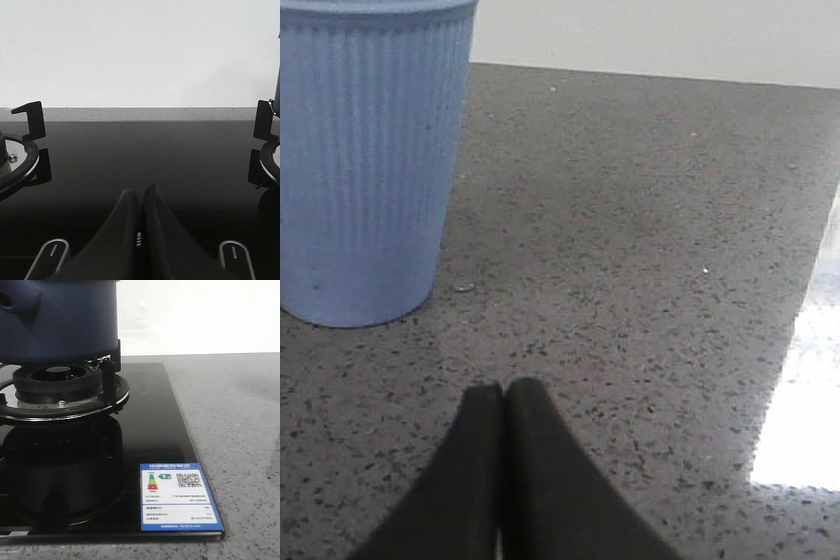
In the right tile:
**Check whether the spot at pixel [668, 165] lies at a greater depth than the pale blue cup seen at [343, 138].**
Yep.

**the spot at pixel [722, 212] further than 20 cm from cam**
Yep.

